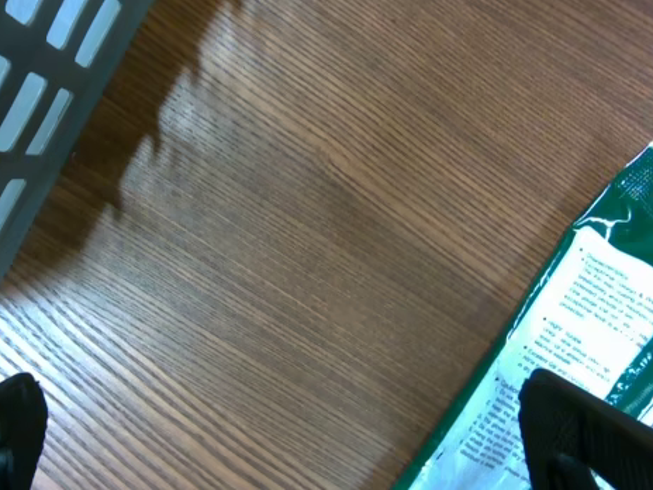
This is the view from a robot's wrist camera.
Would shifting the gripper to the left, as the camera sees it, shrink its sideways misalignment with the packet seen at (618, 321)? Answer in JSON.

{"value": "no"}

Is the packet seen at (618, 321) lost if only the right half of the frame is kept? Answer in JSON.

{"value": "no"}

